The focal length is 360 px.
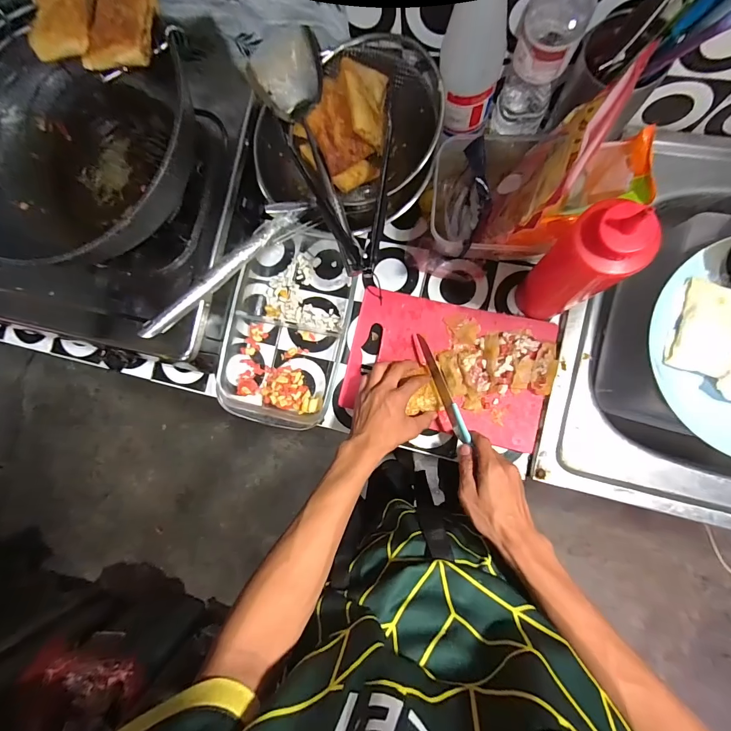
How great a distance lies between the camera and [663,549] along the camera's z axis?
1099 millimetres

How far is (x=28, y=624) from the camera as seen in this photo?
1.081 metres

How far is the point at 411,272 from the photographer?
0.532 m

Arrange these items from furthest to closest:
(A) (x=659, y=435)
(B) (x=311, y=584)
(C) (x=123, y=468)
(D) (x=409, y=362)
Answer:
1. (C) (x=123, y=468)
2. (A) (x=659, y=435)
3. (D) (x=409, y=362)
4. (B) (x=311, y=584)

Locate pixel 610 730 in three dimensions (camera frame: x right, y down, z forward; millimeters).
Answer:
(176, 262, 255)

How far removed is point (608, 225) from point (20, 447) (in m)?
2.082

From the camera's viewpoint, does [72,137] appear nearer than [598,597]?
Yes

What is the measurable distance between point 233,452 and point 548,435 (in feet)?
3.834

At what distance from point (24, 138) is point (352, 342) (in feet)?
1.584

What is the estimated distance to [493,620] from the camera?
0.340 meters

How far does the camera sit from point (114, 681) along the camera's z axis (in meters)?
0.962

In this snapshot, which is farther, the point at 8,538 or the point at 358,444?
the point at 8,538

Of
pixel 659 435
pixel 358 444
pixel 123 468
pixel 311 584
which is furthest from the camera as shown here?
pixel 123 468

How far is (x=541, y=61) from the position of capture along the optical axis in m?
0.371

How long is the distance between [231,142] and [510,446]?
0.553 metres

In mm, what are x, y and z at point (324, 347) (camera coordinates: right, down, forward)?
(-63, -28, 544)

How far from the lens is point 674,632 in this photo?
1126mm

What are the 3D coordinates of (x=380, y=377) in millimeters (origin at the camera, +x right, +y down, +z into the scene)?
(20, 16, 474)

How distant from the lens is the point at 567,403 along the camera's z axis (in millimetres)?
485

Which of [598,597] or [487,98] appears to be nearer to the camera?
[487,98]

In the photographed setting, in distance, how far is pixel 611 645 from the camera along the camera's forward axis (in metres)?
0.314

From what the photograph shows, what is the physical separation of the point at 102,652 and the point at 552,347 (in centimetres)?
136.3

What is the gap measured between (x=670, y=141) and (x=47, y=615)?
1.932 meters
